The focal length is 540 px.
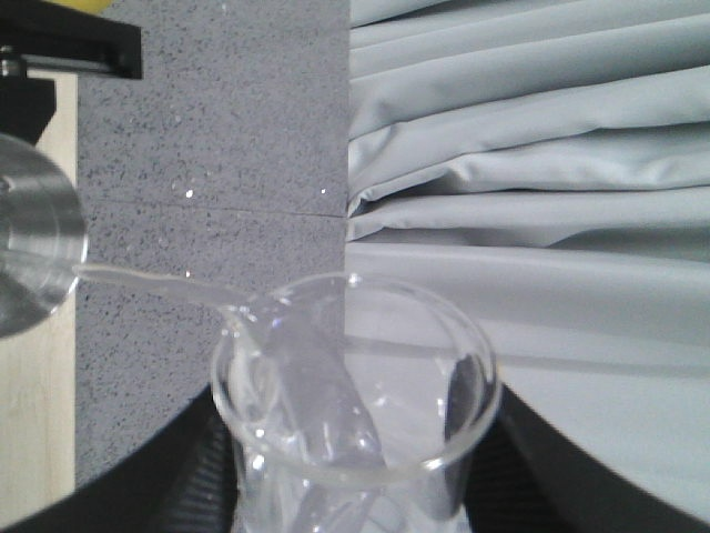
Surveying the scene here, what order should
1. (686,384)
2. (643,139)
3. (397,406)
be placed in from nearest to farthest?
(397,406) → (643,139) → (686,384)

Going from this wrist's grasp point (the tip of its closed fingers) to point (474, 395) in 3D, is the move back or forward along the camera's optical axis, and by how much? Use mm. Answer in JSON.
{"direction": "back", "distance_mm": 17}

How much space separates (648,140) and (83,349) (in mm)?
452

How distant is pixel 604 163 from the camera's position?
0.459m

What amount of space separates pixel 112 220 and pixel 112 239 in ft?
0.038

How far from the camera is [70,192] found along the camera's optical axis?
136 mm

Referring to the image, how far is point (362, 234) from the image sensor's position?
0.589m

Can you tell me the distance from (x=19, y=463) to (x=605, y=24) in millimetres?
514

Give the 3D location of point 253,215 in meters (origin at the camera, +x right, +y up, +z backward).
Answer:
(-0.089, 0.033, -0.458)

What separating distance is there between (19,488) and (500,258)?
39.9cm

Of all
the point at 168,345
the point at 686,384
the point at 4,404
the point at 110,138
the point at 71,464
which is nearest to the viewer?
the point at 4,404

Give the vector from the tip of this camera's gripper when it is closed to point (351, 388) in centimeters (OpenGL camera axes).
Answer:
(-0.3, -0.4, -2.8)

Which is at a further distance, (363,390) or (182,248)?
(182,248)

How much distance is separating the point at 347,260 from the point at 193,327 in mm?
229

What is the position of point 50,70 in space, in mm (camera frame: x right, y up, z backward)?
(-94, 56, -166)

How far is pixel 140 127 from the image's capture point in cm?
35.4

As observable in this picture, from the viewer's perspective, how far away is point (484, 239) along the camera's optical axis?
523 mm

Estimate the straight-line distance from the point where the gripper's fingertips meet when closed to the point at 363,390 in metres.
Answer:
0.029

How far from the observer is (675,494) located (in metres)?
0.482

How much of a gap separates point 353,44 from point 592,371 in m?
0.417

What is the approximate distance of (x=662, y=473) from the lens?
48.9cm

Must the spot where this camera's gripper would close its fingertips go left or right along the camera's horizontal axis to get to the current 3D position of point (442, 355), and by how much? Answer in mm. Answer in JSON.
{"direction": "right", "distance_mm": 21}

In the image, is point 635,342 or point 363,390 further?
point 635,342

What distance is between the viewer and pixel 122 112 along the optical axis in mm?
341

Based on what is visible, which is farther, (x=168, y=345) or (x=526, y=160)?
(x=526, y=160)

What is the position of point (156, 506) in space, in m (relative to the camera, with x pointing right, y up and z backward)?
(-0.024, -0.030, -0.066)

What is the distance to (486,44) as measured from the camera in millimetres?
511
